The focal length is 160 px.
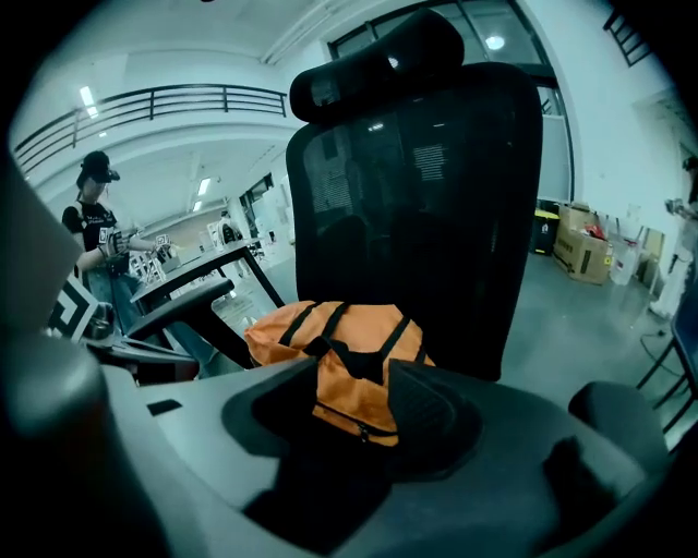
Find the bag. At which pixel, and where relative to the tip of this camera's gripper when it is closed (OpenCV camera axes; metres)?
(350, 338), offset (0.004, 0.013, 0.070)

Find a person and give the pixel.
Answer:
(98,235)

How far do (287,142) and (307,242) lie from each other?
3.730m

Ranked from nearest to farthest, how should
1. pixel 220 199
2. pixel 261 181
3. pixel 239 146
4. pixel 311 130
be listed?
pixel 311 130 → pixel 239 146 → pixel 261 181 → pixel 220 199

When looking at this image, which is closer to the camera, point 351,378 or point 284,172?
point 351,378

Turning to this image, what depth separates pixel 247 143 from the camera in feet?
7.107

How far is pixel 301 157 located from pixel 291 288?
209.8 cm

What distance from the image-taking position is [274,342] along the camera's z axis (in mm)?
154

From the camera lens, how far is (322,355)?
15.6cm

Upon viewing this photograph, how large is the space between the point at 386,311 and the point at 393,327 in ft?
0.115

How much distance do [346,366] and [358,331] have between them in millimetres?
49

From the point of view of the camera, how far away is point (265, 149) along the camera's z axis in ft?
9.852

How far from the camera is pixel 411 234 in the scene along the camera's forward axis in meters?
0.237

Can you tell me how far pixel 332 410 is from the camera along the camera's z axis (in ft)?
0.407

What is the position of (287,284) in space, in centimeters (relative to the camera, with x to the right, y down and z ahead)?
(-99.7, 9.2, 237.9)

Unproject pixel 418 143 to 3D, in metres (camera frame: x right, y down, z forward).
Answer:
(0.094, -0.199, 0.192)

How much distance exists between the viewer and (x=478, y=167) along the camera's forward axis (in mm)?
155

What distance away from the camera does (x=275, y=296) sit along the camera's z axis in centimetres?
83.3
